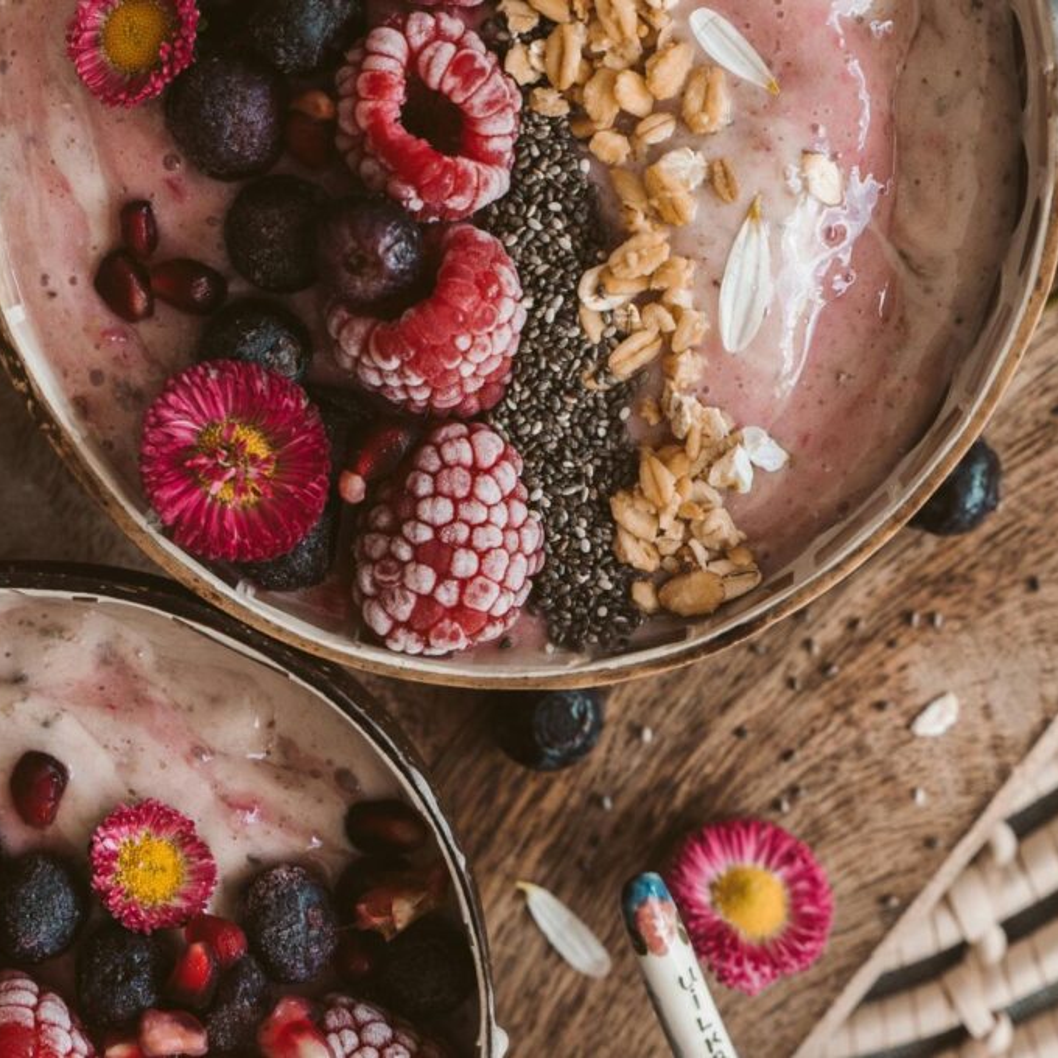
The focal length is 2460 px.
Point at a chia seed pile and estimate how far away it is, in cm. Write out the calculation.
Position in the image: (562, 386)
Opposite edges: (536, 112), (590, 648)
Size in the image = √((590 - 536)² + (648 - 112)²) = 539 px
True size ≈ 6.1 cm
Distance = focal length · true size / size in the image = 2460 · 6.1 / 539 = 27.8 cm
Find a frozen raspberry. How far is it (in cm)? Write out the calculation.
Position in the image: (448, 545)
Opposite edges: (411, 652), (489, 428)
Size in the image = √((489 - 411)² + (652 - 428)²) = 237 px
True size ≈ 2.6 cm
Distance = focal length · true size / size in the image = 2460 · 2.6 / 237 = 27.0 cm
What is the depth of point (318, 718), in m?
0.29
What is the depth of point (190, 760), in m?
0.29
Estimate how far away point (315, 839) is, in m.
0.30
